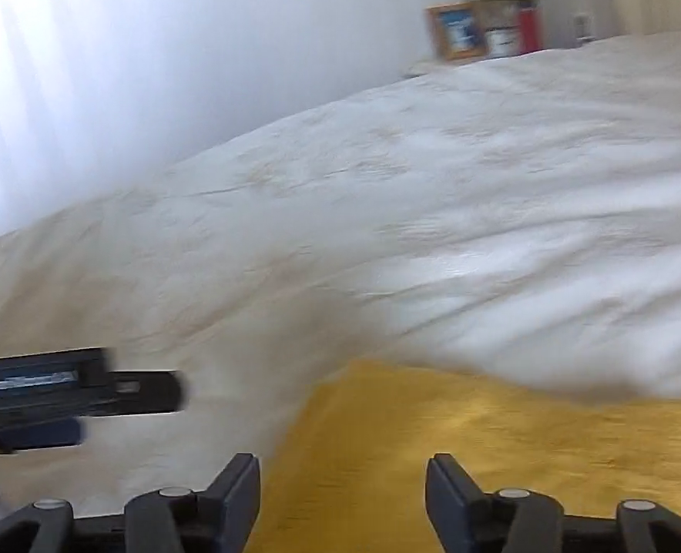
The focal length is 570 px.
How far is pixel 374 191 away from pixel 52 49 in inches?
41.27

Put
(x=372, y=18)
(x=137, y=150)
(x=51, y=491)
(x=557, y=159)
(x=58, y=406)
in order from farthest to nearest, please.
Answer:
(x=372, y=18), (x=137, y=150), (x=557, y=159), (x=51, y=491), (x=58, y=406)

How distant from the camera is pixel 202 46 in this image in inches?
53.47

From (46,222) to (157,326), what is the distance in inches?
12.47

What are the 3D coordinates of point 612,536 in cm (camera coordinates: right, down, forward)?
(4.5, 4.2, 7.9)

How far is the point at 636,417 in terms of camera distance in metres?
0.242

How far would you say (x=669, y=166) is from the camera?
0.493m

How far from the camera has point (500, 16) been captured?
59.07 inches

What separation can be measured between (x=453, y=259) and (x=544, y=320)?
96 millimetres

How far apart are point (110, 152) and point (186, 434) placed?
1.179m

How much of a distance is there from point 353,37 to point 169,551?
5.415 ft

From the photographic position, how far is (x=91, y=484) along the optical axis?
0.302 m

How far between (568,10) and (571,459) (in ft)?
5.423

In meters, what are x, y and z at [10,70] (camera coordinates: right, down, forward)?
(-0.776, -0.507, 1.143)

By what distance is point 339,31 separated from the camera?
1.525 meters

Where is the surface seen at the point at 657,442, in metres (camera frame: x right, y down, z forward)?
(0.146, 0.073, 0.228)

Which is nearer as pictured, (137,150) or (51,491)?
(51,491)

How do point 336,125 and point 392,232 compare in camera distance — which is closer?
point 392,232

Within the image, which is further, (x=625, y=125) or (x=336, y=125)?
(x=336, y=125)

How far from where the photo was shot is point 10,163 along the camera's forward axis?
47.67 inches

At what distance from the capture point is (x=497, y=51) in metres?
1.483

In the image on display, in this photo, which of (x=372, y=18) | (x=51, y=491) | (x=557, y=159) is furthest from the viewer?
(x=372, y=18)

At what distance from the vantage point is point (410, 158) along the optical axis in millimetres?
626
